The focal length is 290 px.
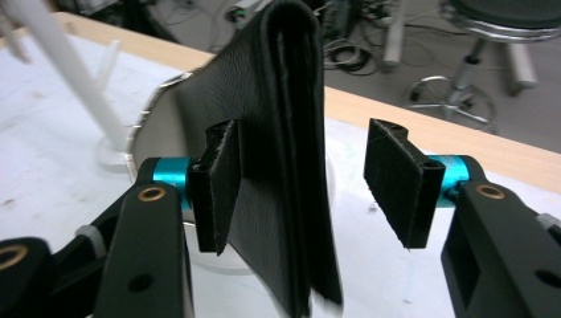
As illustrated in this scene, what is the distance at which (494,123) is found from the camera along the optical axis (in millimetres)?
1134

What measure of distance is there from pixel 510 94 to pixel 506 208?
1581 millimetres

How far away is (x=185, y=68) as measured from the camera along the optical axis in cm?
42.5

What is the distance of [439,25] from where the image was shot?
166.0 centimetres

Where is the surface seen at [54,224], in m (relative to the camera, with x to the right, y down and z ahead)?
(-0.211, 0.062, 0.267)

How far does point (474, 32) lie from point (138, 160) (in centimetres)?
86.4

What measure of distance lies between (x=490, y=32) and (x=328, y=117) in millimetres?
639

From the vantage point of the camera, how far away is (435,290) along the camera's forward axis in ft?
0.717

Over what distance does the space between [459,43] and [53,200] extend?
1864 millimetres

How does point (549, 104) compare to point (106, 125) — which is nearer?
point (106, 125)

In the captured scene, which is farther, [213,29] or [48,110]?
[213,29]

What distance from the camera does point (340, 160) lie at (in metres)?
0.298

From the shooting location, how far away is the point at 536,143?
1.107 m

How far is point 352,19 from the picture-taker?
1633 mm

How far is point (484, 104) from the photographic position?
47.13 inches

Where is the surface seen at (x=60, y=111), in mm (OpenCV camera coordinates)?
(-282, -60, 366)

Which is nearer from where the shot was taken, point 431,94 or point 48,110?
point 48,110

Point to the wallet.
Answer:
[285,133]
